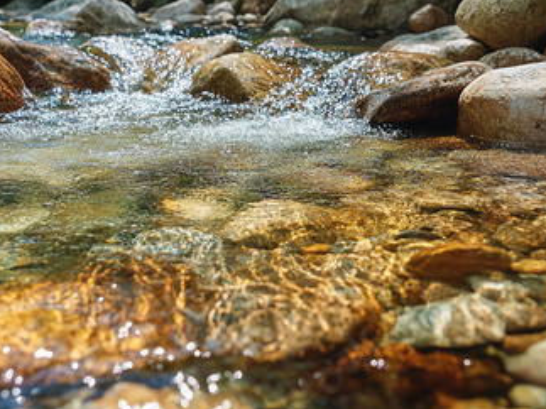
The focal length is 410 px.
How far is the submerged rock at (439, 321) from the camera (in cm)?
128.9
